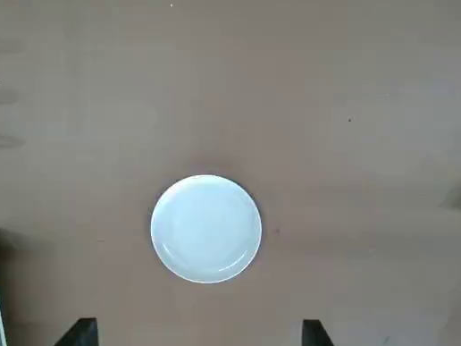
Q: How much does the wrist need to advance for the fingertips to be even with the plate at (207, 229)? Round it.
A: 43cm
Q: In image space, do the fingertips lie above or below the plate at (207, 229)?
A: below
